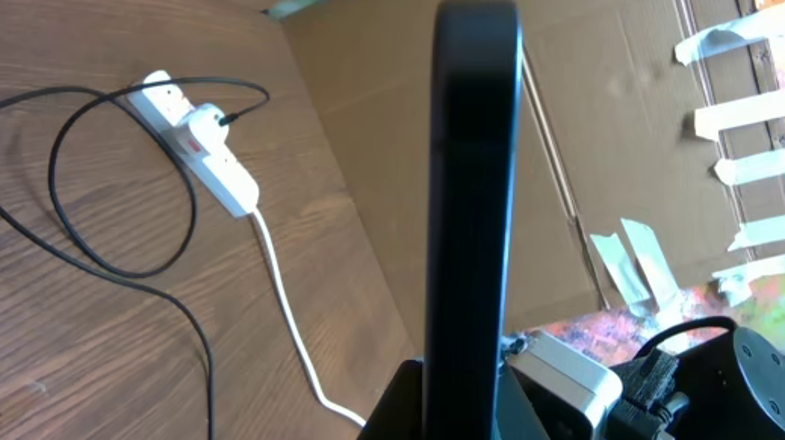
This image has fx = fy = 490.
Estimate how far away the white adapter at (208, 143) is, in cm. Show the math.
Real size ≈ 18.7 cm
Endpoints: (153, 86), (257, 194)
Size in the image = sqrt((257 - 153)^2 + (194 - 86)^2) = 150 px
Distance = focal length * real size / size in the image = 490 * 18.7 / 150 = 61.1 cm
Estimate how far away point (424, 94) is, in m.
1.014
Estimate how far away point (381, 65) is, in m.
1.014
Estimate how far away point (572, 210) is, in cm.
102.1
